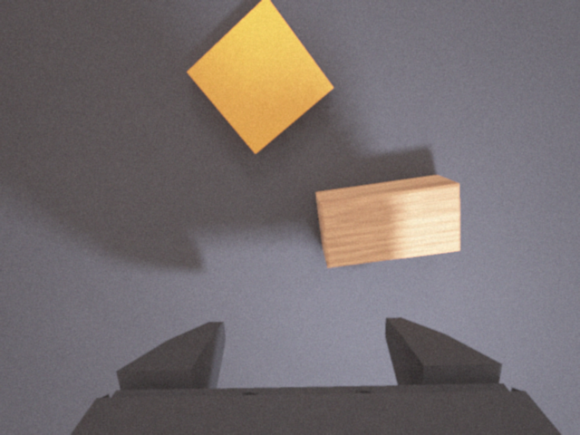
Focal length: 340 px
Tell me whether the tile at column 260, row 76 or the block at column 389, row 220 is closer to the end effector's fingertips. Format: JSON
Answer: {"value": "block"}
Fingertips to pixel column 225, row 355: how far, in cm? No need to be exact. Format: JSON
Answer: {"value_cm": 7}
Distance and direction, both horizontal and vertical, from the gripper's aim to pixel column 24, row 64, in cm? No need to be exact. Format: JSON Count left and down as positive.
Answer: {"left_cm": 13, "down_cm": -11}
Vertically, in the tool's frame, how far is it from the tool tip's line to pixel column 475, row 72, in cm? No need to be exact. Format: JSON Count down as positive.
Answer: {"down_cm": -11}
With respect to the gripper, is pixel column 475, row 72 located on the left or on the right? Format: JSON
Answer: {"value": "right"}
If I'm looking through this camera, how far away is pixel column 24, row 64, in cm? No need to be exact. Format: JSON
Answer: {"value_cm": 16}
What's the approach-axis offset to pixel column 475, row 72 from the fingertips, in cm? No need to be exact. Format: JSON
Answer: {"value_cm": 4}
